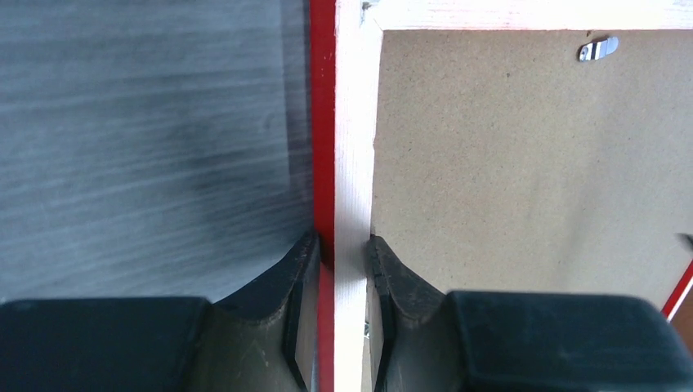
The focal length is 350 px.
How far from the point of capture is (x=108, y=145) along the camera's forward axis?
101 mm

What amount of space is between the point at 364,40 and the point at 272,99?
3.7 centimetres

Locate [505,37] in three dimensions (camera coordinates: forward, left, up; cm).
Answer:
(14.3, -6.5, 6.6)

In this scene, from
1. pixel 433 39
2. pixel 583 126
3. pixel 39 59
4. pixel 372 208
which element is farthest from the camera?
pixel 583 126

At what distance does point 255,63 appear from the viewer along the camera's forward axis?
0.110 meters

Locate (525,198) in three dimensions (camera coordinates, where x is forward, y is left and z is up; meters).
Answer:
(0.189, -0.097, 0.000)

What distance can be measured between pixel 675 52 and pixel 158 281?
27.2 centimetres

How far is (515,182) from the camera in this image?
0.181 meters

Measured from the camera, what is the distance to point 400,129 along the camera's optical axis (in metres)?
0.142

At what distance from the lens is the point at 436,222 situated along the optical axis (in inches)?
6.75

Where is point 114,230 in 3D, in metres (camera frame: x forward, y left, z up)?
(0.112, 0.074, -0.010)

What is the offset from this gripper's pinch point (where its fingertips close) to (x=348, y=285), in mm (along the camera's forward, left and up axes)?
(8, -3, -21)

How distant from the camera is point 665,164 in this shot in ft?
0.746

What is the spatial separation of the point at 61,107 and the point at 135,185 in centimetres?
2.8

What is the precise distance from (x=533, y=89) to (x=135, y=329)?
0.583ft

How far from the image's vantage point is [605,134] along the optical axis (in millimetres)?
194

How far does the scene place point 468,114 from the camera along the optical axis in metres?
0.153

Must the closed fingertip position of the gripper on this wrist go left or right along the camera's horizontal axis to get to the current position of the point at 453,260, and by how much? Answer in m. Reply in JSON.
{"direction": "right", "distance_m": 0.060}

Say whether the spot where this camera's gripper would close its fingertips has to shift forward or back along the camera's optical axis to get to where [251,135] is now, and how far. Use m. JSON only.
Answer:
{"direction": "back", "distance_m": 0.030}

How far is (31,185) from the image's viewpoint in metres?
0.097

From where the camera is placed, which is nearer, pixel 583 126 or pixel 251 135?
pixel 251 135

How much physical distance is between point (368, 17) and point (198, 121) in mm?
64

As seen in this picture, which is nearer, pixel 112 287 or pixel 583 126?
pixel 112 287

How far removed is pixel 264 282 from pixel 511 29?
0.136 metres

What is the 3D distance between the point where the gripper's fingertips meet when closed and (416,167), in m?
0.046

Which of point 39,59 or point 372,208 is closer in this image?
point 39,59

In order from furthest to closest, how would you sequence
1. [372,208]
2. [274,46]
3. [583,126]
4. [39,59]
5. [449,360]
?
[583,126] → [372,208] → [274,46] → [39,59] → [449,360]
